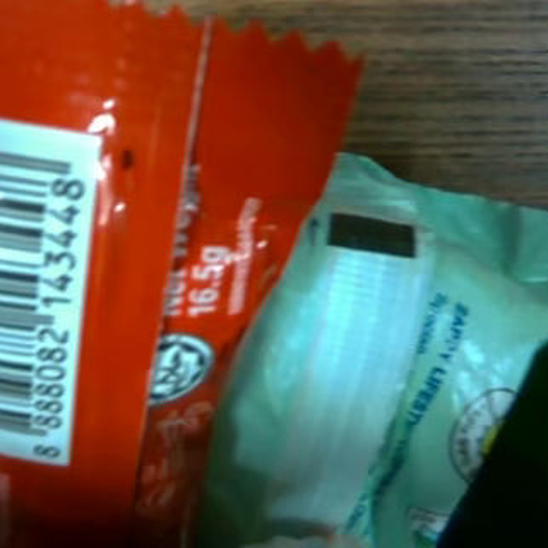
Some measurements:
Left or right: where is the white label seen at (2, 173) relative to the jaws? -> left
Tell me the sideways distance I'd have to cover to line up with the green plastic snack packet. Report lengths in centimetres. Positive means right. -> +2.8
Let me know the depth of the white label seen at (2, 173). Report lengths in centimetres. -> 4.6
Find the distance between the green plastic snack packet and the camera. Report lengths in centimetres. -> 6.7
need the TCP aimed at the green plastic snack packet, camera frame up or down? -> up
